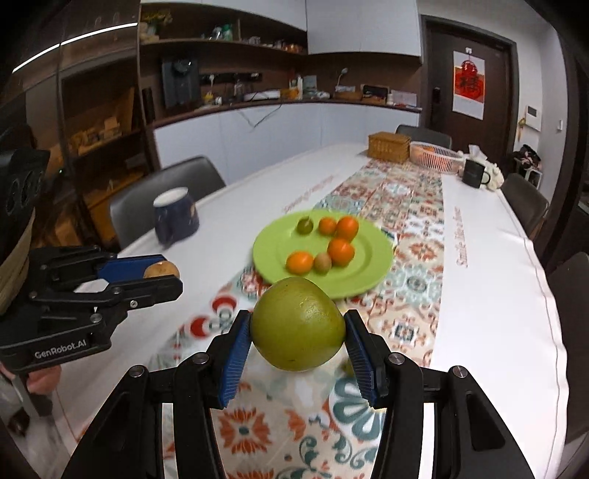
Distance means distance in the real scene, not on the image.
<question>Work out how far the spot at pixel (x=303, y=58) is from the spot at pixel (x=400, y=154).</question>
<answer>About 187.1 centimeters.</answer>
<question>I'd like the distance from the camera to the spot at pixel (x=404, y=105).</question>
<answer>About 151.4 centimeters.</answer>
<question>Is the spot at pixel (x=303, y=58) less than 300 centimeters from the camera? True or false?</question>
<answer>True.</answer>
<question>Guess how far the spot at pixel (x=400, y=154) is from the lens.</question>
<answer>About 78.2 centimeters.</answer>
<question>From where this photo was taken, how far away is the spot at pixel (x=188, y=82)?</question>
<answer>About 102.1 centimeters.</answer>
<question>I'd like the distance from the camera to the spot at pixel (x=184, y=249).</question>
<answer>About 39.4 centimeters.</answer>
<question>Please give distance of the spot at pixel (x=198, y=401) from the spot at pixel (x=451, y=378).</question>
<answer>About 8.4 centimeters.</answer>
<question>What's the range from the camera to the spot at pixel (x=451, y=378)?</question>
<answer>About 5.8 centimeters.</answer>
